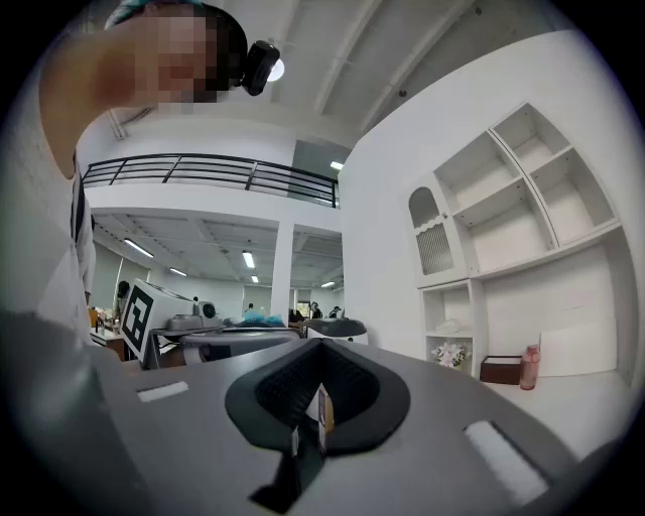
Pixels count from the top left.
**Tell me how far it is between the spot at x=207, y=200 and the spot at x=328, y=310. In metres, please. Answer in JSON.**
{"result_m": 4.78}

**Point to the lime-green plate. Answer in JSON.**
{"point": null}

